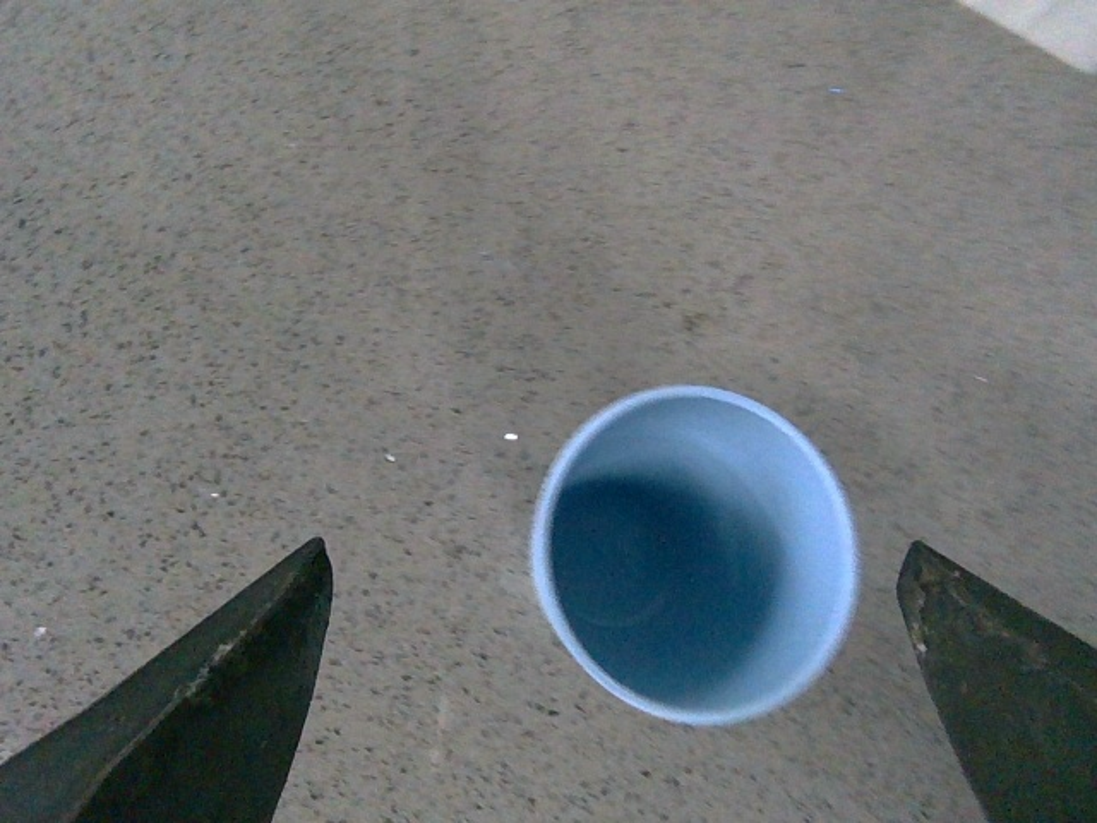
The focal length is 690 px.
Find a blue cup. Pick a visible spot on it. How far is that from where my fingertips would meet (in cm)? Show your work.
Where the fingertips would meet: pixel (607, 565), depth: about 10.2 cm
Blue cup: pixel (737, 549), depth: about 21.3 cm
Ahead = object depth - fingertip depth = 21.3 - 10.2 = 11.1 cm
Right of the fingertips: about 5.0 cm
Down from the fingertips: about 1.8 cm
Straight-line distance = sqrt(ahead^2 + right^2 + down^2) = sqrt(11.1^2 + 5.0^2 + 1.8^2) = 12.3 cm
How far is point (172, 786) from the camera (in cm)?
6.4
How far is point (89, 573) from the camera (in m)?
0.234
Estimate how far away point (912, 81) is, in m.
0.342
